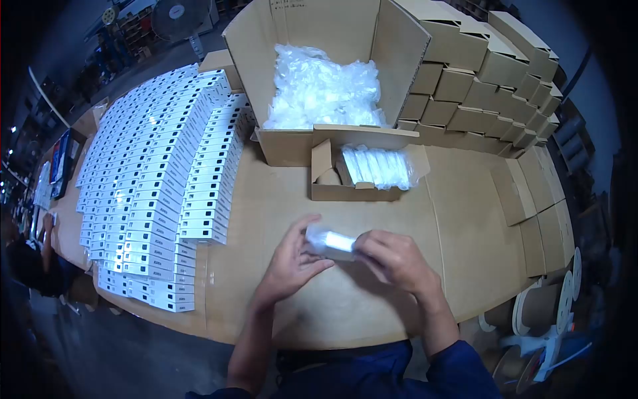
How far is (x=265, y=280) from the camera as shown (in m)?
0.312

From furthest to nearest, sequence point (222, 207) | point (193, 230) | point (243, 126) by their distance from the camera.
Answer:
point (243, 126), point (222, 207), point (193, 230)

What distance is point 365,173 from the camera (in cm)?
42.3

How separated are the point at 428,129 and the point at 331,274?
0.471 m

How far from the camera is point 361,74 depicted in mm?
454

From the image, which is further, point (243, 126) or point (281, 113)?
point (243, 126)

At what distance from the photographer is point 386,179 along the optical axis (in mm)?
418

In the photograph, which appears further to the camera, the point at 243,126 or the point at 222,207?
the point at 243,126

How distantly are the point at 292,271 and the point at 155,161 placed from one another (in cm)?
37.4

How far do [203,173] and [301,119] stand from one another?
0.884 feet

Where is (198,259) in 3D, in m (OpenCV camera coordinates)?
(-0.292, 0.151, 0.441)

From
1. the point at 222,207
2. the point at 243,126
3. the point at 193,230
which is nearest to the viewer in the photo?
the point at 193,230

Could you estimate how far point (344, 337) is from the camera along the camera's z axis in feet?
1.249

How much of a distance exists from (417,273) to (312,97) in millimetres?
445

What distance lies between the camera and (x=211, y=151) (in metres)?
0.454

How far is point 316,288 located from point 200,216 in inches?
11.77

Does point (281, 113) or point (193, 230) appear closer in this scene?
point (193, 230)

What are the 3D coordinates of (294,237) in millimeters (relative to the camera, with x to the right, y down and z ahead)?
(-32, 61, 324)

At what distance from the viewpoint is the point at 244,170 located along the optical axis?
53.1 centimetres

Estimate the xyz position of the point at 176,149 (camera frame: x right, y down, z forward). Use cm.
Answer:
(-30.8, -11.3, 37.3)

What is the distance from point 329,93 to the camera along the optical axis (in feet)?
1.592

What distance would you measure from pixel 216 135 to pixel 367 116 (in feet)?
1.263

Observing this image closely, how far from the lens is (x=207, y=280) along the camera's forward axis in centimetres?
42.1
